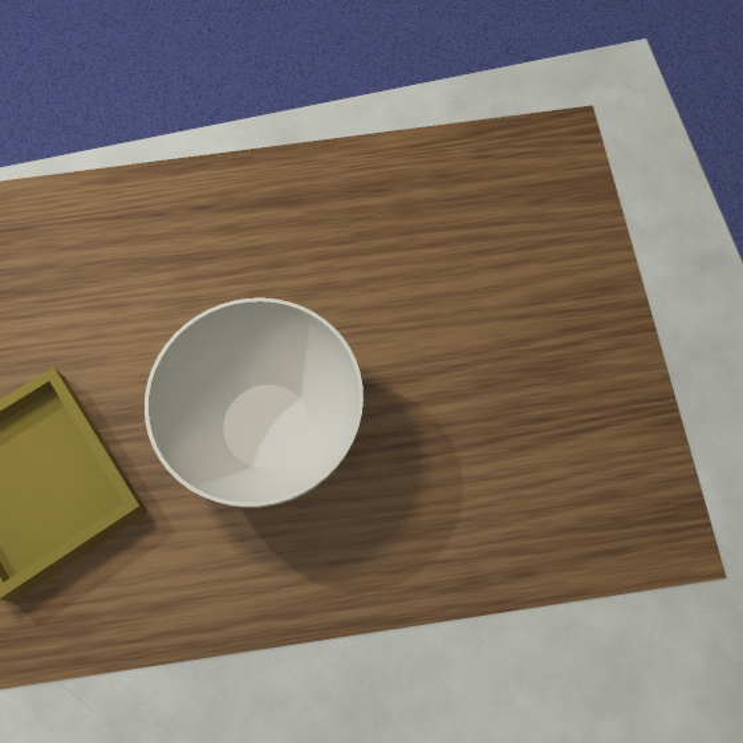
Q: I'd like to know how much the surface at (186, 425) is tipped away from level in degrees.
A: 55
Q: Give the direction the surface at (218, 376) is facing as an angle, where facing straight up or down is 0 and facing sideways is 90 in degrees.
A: 50
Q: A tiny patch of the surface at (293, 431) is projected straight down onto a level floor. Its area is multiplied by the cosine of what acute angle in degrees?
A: 0
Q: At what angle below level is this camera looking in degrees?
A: 70
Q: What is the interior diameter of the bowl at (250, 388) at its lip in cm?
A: 12.5
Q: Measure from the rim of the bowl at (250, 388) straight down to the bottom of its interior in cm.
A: 6.0
